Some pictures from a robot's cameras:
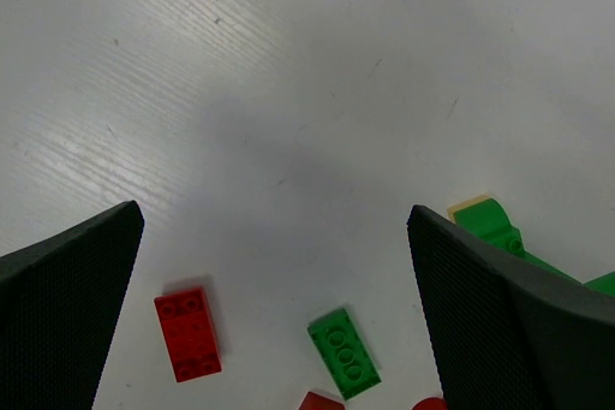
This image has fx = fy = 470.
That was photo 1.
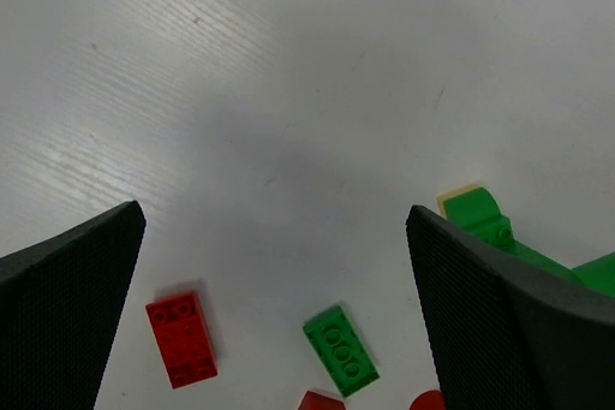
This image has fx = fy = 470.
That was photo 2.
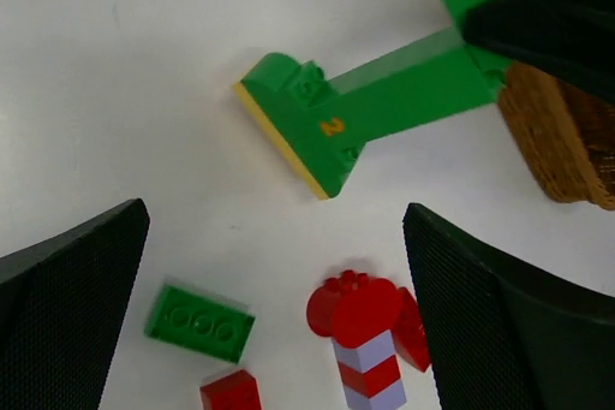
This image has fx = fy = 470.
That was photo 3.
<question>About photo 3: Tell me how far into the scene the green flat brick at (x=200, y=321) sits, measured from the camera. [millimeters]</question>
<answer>288</answer>
